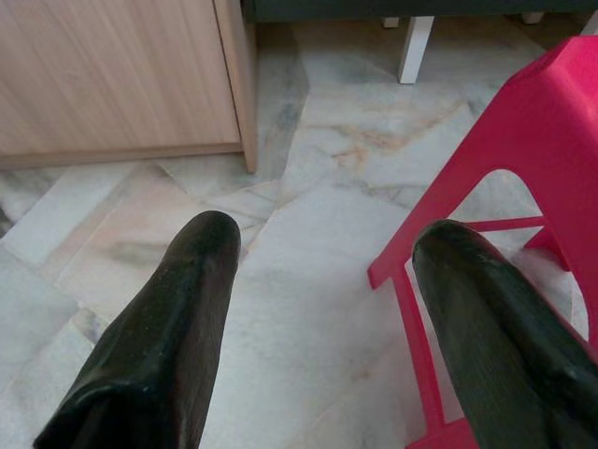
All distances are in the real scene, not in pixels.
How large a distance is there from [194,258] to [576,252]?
23.4 centimetres

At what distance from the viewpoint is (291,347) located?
1.885 feet

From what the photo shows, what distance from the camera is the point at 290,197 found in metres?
0.727

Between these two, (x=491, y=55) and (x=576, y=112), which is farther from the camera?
(x=491, y=55)

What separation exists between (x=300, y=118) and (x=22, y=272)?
60.6cm

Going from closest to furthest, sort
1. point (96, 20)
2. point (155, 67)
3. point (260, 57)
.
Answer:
1. point (96, 20)
2. point (155, 67)
3. point (260, 57)

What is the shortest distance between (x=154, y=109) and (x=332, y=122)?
0.383 m

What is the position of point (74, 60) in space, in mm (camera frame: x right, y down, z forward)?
(-317, -222, 520)

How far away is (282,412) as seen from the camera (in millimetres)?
524

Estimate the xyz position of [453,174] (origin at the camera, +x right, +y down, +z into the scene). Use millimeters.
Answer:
(145, -45, 364)

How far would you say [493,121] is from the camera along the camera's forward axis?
0.296 metres

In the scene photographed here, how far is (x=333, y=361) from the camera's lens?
562mm

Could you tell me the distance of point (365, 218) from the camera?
703mm

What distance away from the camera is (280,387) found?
21.37 inches

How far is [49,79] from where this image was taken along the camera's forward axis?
54.3cm

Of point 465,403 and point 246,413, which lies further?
point 246,413

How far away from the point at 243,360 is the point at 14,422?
0.328 meters

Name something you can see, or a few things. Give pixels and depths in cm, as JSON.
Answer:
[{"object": "marble floor", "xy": [308, 188], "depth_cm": 74.0}]
